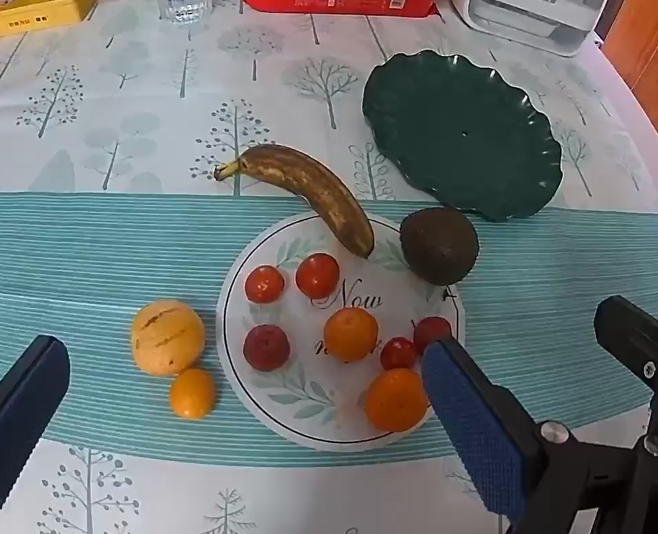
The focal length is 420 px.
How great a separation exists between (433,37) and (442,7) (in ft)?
0.372

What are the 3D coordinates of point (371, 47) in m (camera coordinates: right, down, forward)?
(0.067, -0.286, 0.504)

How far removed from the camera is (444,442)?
1.005ft

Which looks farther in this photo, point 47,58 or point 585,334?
point 47,58

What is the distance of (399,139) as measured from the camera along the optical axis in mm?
413

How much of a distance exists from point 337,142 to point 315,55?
151 millimetres

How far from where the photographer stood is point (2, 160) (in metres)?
0.346

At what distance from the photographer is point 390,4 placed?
52.5cm

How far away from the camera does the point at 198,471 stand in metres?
0.269

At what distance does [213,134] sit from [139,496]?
0.341m

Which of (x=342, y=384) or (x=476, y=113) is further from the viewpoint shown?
(x=476, y=113)

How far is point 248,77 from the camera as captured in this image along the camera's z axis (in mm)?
443

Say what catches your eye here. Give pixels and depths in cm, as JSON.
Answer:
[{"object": "small orange", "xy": [192, 392], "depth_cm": 26.8}, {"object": "yellow-orange fruit", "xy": [168, 336], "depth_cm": 25.8}, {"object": "empty green plate", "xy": [463, 131], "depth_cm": 44.3}, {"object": "white plate", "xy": [292, 408], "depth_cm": 30.0}, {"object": "dark avocado", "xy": [440, 245], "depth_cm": 32.1}, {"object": "brown banana", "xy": [312, 193], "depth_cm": 35.2}]

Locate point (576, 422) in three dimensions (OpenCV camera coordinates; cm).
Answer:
(23.8, 14.8, 32.5)

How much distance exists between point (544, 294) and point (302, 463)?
27.0 cm

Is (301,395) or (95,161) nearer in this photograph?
(301,395)

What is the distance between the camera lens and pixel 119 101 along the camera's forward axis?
402mm

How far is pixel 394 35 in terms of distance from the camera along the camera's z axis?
1.722 feet
